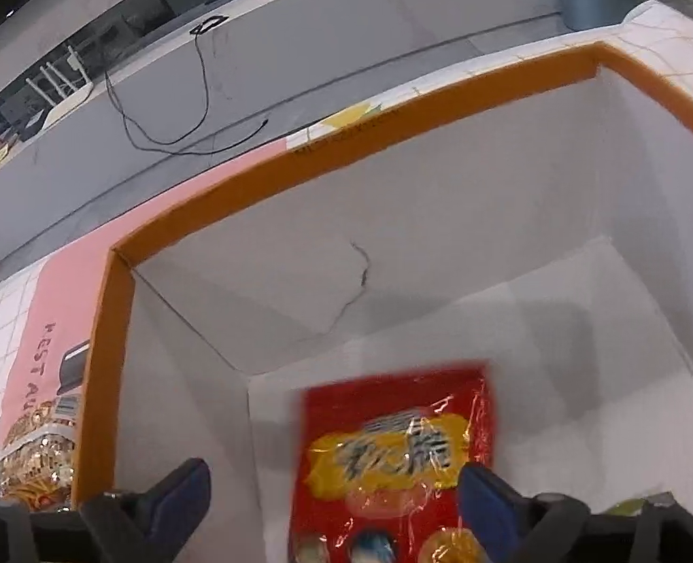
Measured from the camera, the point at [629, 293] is 212mm away.
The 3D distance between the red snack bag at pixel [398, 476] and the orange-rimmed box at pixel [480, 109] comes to 137mm.
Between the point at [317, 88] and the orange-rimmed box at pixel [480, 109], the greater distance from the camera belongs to the point at [317, 88].
